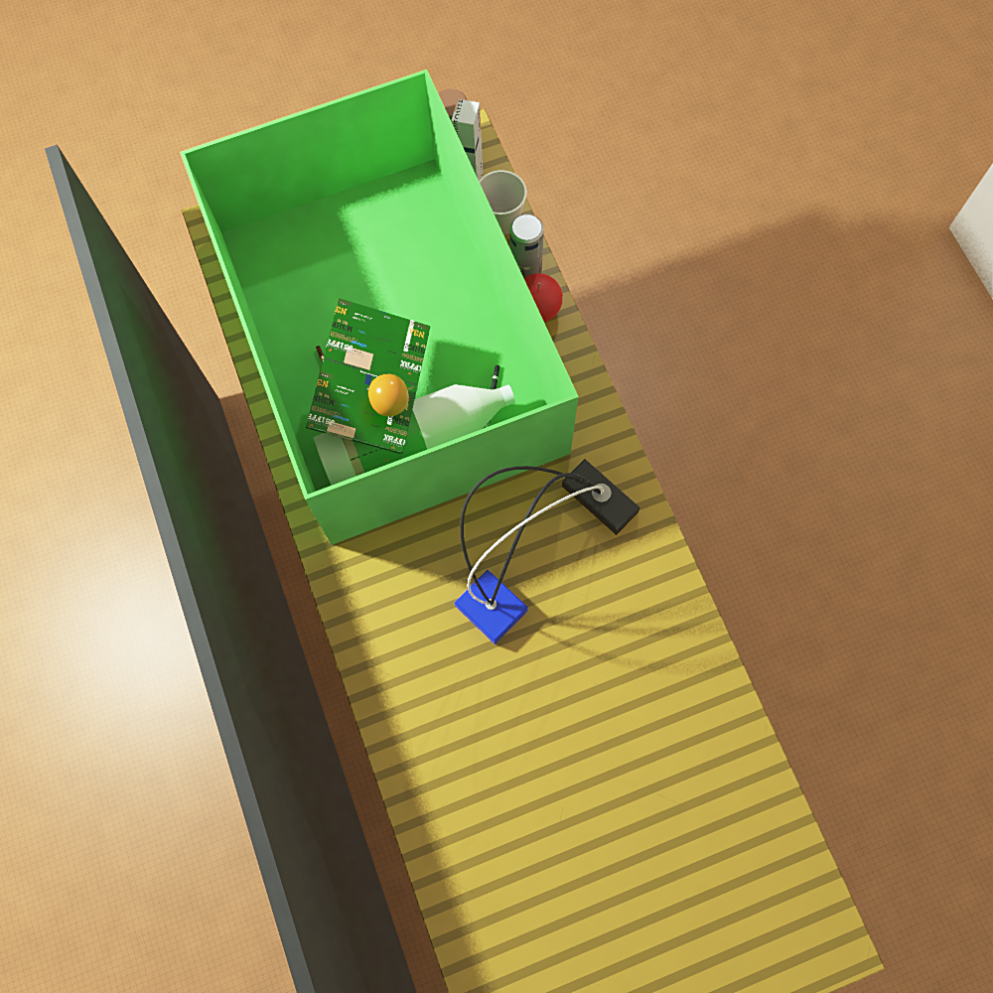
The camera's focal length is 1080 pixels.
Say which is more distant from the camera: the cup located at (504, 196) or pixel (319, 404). cup located at (504, 196)
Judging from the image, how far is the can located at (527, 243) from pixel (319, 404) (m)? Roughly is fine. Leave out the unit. 0.4
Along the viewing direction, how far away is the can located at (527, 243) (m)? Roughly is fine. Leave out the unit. 1.7
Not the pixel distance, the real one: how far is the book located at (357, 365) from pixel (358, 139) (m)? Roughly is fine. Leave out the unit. 0.4
